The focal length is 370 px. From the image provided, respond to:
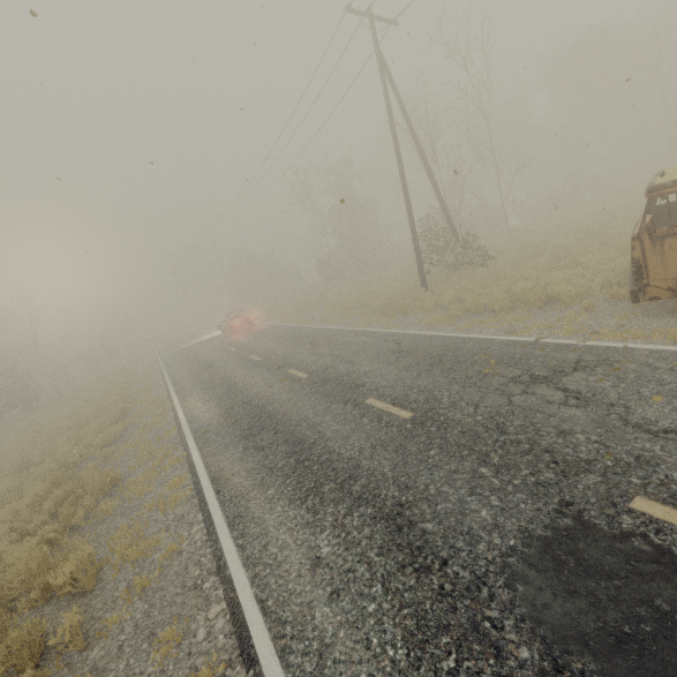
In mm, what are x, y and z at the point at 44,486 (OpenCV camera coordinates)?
(-8053, 4030, 10151)

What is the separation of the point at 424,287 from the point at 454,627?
46.8ft

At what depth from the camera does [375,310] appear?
16985 mm

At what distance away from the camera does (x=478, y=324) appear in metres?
10.9

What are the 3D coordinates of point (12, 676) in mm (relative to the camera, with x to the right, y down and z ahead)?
(-4320, 4465, 4973)

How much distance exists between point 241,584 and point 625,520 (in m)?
4.38

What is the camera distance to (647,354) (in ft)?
20.2

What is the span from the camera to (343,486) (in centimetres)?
573

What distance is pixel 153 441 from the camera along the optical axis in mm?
11726

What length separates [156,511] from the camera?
24.9ft

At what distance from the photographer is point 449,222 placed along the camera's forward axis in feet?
58.8

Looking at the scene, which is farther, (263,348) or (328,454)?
(263,348)

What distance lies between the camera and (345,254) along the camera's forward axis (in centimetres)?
3349

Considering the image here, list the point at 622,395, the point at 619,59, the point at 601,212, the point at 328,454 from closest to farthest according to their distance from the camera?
1. the point at 622,395
2. the point at 328,454
3. the point at 601,212
4. the point at 619,59

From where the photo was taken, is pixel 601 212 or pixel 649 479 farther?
pixel 601 212

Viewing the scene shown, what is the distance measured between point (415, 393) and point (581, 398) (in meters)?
2.91

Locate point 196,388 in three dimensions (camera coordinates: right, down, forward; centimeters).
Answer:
(-590, 205, 1536)

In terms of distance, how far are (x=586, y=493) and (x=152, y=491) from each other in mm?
8392

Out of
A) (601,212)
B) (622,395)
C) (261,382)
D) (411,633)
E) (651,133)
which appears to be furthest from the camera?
(651,133)

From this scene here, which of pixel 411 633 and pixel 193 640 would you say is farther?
pixel 193 640

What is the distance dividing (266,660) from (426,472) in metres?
2.81
